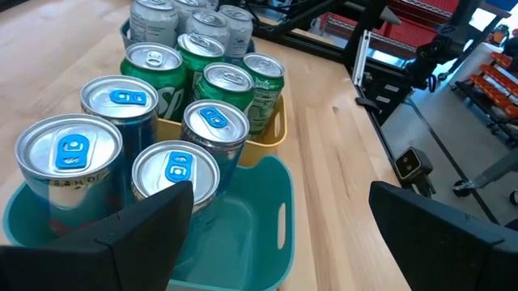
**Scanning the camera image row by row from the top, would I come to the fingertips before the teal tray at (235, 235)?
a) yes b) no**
a) yes

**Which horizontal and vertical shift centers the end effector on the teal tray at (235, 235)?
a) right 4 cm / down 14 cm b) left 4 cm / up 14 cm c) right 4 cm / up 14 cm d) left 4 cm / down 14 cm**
d) left 4 cm / down 14 cm

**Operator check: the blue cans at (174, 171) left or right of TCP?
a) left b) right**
a) left

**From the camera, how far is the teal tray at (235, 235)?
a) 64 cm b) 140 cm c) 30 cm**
c) 30 cm

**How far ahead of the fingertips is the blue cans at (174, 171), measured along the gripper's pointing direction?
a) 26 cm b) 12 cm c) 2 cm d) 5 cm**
d) 5 cm

